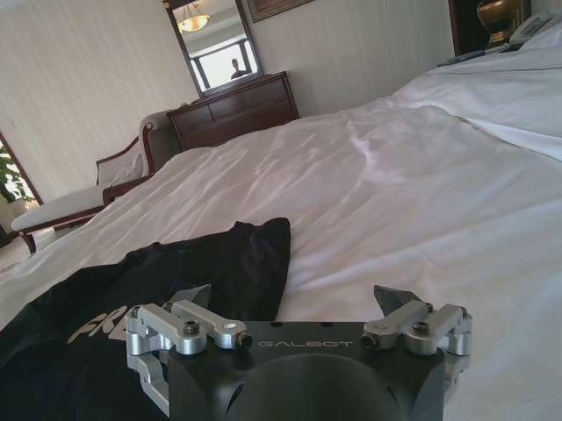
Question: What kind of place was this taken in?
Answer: A bedroom or hotel room

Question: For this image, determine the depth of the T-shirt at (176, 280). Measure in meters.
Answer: 0.48

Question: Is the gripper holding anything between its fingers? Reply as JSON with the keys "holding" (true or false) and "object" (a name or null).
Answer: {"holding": false, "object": null}

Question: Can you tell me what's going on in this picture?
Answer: A robot gripper is positioned over a bed with white bedding and a black garment on it, with a chair, a wooden cabinet and a mirror in the background.

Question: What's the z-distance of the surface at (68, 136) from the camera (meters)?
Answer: 3.82

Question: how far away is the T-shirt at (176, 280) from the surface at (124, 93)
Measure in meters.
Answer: 3.72

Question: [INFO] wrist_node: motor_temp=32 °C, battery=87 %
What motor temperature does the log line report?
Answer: The log line reports a motor temperature of 32 °C.

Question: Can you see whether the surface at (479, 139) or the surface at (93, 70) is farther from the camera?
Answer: surface at (93, 70)

